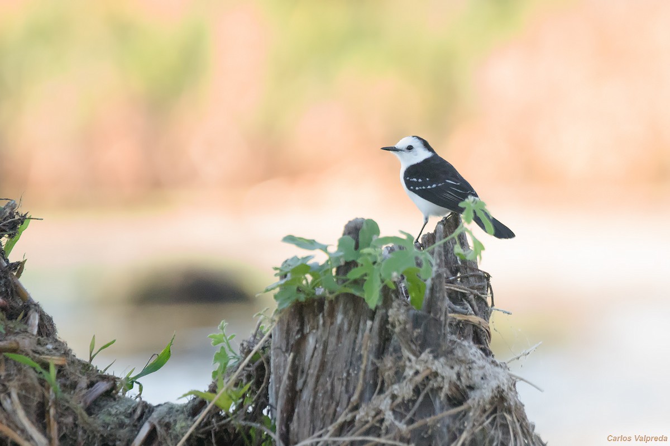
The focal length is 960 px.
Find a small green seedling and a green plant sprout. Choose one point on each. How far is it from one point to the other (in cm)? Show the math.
Small green seedling: at (147, 369), depth ≈ 83.3 cm
Green plant sprout: at (369, 264), depth ≈ 71.7 cm
Difference across the image ≈ 21.2 cm
Depth difference = 83.3 - 71.7 = 11.6 cm
Total distance = √(difference across the image² + depth difference²) = √(21.2² + 11.6²) = 24.2 cm
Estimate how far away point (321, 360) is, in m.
0.747
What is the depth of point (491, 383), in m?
0.742
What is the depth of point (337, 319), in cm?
74.7
